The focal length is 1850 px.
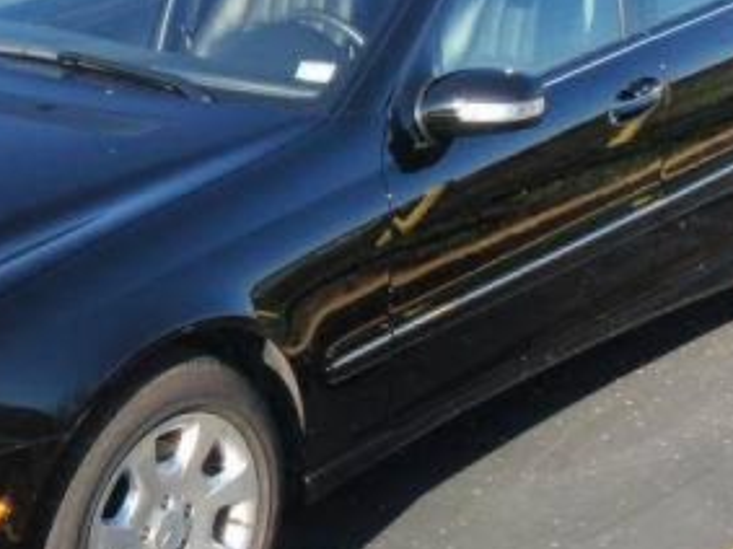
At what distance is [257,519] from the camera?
3848mm

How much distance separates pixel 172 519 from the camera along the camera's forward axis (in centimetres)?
366

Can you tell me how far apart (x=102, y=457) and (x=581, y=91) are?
1846mm

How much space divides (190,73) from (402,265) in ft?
2.34

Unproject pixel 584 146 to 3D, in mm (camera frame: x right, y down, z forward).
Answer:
(543, -323, 4713)

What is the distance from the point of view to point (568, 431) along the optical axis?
507 cm

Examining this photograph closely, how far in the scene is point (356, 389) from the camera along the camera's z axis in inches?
161

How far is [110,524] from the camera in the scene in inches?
139

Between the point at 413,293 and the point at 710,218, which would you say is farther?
the point at 710,218

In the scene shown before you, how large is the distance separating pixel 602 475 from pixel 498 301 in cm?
60

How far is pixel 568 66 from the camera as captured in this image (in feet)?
15.6

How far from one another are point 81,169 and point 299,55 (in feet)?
2.37

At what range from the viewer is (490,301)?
4473 mm

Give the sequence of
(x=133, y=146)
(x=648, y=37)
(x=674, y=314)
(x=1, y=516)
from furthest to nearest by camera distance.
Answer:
1. (x=674, y=314)
2. (x=648, y=37)
3. (x=133, y=146)
4. (x=1, y=516)

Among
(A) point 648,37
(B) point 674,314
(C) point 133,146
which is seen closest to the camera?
(C) point 133,146

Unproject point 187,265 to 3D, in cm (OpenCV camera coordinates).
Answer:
(-35, -2, 364)

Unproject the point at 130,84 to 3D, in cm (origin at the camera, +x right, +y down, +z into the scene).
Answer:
(-56, -45, 435)

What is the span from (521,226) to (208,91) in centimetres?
84

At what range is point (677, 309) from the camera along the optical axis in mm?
5533

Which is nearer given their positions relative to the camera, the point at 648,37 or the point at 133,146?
the point at 133,146

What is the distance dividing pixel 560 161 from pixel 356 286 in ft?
2.77

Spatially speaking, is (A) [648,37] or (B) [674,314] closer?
(A) [648,37]

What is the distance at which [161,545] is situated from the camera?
365 centimetres
